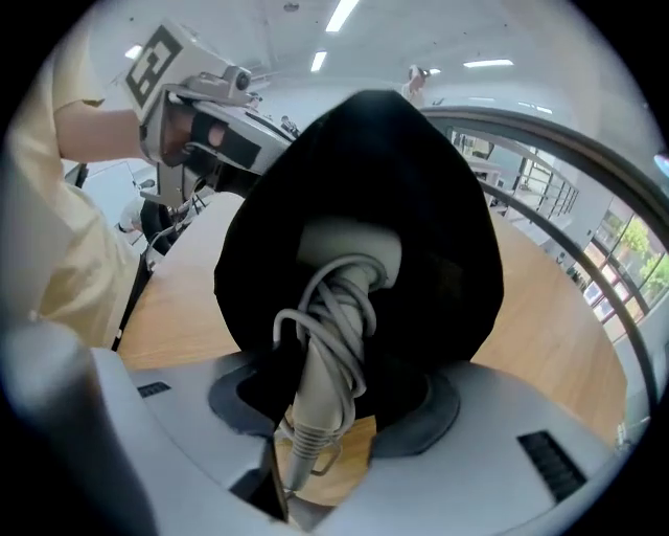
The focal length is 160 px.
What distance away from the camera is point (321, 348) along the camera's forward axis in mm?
84

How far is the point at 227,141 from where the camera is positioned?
0.082 m

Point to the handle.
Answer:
(317,392)

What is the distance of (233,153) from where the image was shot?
0.088 m

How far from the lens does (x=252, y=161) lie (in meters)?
0.094

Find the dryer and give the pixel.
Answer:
(351,246)

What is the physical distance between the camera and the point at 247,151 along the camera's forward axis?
8.9 centimetres

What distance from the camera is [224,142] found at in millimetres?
82

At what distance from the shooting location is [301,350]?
92 millimetres
